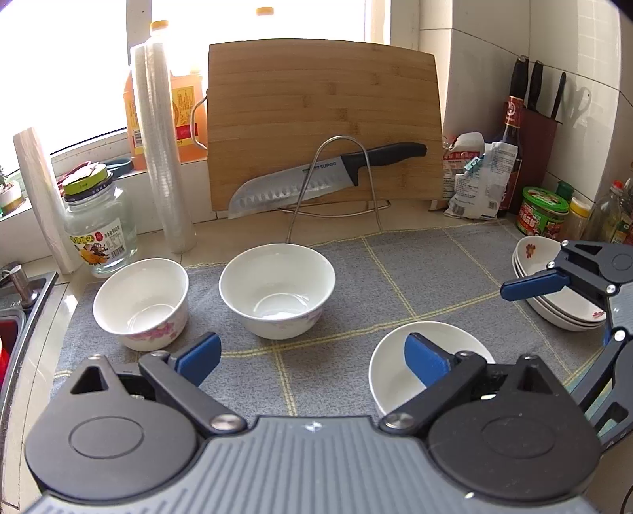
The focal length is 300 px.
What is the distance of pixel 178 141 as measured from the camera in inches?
15.35

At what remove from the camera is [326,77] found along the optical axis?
1.173 ft

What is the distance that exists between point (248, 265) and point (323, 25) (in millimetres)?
541

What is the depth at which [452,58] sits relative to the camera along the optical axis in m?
0.403

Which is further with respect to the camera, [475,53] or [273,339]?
[475,53]

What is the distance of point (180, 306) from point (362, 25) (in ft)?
2.163

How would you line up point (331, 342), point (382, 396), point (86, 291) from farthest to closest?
point (86, 291)
point (331, 342)
point (382, 396)

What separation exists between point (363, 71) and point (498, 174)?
0.973ft

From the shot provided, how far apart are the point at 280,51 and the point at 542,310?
489 mm

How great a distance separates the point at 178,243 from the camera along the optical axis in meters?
0.397

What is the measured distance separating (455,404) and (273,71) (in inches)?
16.71

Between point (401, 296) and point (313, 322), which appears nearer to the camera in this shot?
point (313, 322)

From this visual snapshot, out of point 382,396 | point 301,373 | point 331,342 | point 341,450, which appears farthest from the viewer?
point 331,342

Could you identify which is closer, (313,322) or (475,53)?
(313,322)

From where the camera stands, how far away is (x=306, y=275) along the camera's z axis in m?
0.317

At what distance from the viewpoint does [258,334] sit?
0.271 meters

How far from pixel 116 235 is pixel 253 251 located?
0.212m

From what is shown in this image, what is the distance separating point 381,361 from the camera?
0.739 ft

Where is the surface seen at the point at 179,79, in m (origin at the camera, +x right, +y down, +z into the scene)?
(-0.197, -0.276, 0.340)

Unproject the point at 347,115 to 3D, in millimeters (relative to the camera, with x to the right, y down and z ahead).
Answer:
(49, -214, 378)

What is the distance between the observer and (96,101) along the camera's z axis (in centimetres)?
40.2

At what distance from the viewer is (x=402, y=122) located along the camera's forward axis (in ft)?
1.286

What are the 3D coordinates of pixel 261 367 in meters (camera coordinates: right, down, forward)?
(-0.048, 0.095, 0.261)
